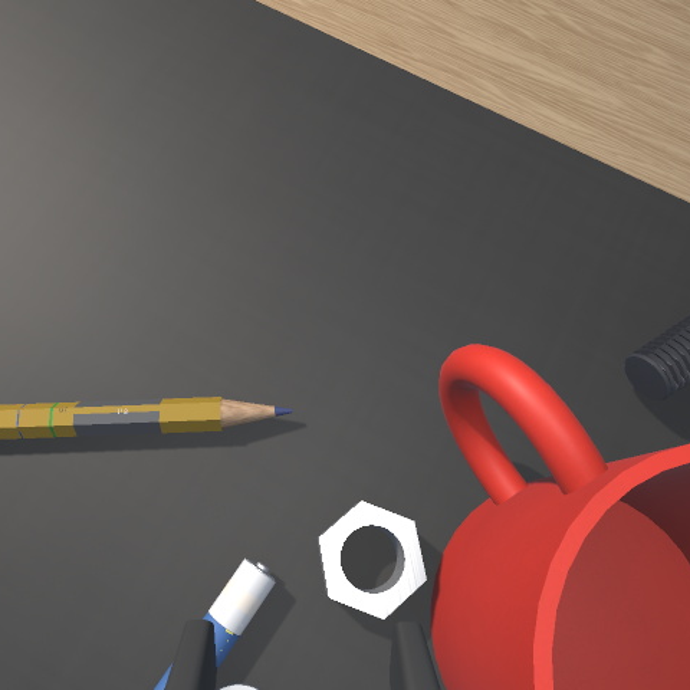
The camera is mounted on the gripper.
Prompt: what's the side-to-side gap from the fingers to the battery at (x=235, y=608)
I need it in cm.
Response: From here, 1.8 cm to the left.

Prompt: what's the side-to-side gap from the fingers to the pencil at (x=51, y=420)
I need it in cm.
Response: From here, 7.2 cm to the left.

Prompt: what's the side-to-side gap from the fingers to the mug at (x=628, y=578)
I need it in cm.
Response: From here, 8.9 cm to the right.

Prompt: what's the side-to-side gap from the fingers to the nut at (x=403, y=569)
I need it in cm.
Response: From here, 2.6 cm to the right.

Prompt: what's the side-to-side gap from the fingers to the spot at (x=634, y=482)
I need it in cm.
Response: From here, 5.7 cm to the right.

Prompt: what's the side-to-side gap from the fingers to the spot at (x=216, y=178)
I need it in cm.
Response: From here, 3.0 cm to the left.

